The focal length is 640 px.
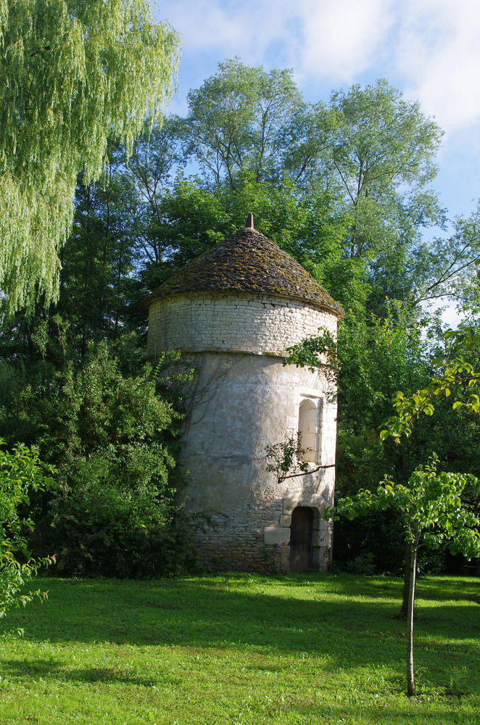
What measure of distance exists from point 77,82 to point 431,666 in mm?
10243

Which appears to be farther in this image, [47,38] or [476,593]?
[476,593]

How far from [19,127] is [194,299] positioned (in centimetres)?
628

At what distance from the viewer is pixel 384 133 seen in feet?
96.6

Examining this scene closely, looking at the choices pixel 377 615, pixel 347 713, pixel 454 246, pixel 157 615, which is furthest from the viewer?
pixel 454 246

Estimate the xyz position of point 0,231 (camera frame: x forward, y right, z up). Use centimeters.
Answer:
(1001, -373, 204)

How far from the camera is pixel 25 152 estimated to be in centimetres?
1037

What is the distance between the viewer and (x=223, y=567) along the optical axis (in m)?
14.2

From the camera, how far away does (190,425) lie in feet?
49.9

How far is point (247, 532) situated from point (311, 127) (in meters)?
21.0

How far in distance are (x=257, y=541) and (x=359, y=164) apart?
68.5ft

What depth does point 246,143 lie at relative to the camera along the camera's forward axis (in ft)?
102

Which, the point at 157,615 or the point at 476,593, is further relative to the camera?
the point at 476,593

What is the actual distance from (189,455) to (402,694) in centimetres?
907

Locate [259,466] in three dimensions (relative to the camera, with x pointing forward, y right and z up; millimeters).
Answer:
(14719, 440, -2382)

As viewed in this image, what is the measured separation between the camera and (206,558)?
14.4m

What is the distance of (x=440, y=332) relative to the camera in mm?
12273

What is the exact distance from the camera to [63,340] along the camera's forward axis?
51.2 ft

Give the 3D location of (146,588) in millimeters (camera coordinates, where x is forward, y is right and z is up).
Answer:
(11531, -1671, -4050)

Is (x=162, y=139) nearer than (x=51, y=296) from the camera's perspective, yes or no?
No

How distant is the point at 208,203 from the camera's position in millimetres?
22438

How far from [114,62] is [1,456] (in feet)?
27.6

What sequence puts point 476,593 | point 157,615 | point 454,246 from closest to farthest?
point 157,615
point 476,593
point 454,246
